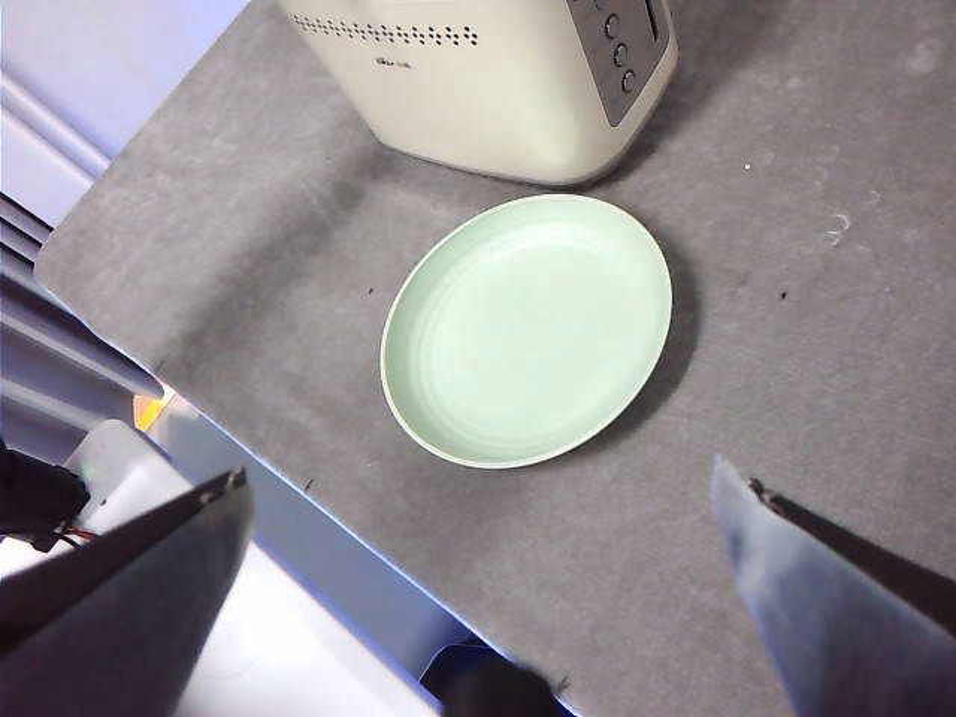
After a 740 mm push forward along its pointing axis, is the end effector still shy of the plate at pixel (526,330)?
No
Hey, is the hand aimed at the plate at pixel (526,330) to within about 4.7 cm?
No
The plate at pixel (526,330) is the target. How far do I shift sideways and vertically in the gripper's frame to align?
26 mm to the right, then 75 mm down
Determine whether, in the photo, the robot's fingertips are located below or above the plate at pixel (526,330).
Below
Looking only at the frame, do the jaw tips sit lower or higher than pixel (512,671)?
Higher
